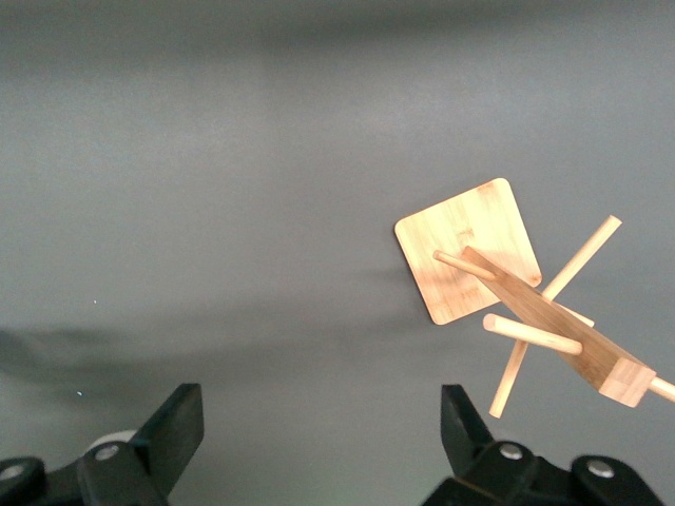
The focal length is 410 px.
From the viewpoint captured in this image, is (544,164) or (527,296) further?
(544,164)

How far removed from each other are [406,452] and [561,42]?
1.994 ft

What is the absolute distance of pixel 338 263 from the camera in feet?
1.855

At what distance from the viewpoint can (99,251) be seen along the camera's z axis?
56.7 centimetres

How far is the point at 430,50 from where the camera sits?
512 millimetres

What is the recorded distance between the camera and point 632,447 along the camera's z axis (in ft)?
2.024

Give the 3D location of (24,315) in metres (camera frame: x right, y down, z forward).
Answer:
(-0.458, 0.089, 0.587)

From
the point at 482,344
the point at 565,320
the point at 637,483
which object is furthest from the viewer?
the point at 482,344

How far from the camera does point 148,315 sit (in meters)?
0.584

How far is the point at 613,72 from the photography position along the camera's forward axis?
0.514 meters

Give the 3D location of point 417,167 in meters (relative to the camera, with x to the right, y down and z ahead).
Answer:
(0.102, -0.116, 0.539)

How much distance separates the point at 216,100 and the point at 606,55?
500mm

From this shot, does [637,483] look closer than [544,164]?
Yes

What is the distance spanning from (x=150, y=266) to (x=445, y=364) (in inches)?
17.48

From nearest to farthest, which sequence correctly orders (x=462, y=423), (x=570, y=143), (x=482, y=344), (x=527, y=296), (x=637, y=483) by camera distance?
(x=637, y=483) < (x=462, y=423) < (x=527, y=296) < (x=570, y=143) < (x=482, y=344)

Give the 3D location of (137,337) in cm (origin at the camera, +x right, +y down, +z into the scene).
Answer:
(-29.5, 12.1, 59.1)

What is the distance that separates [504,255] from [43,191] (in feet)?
2.077

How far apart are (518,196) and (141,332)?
0.562m

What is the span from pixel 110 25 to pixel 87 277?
0.336m

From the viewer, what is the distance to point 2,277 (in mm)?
577

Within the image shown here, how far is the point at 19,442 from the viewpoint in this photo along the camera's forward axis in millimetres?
626

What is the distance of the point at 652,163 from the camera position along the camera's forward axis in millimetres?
534

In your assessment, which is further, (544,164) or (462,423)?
(544,164)
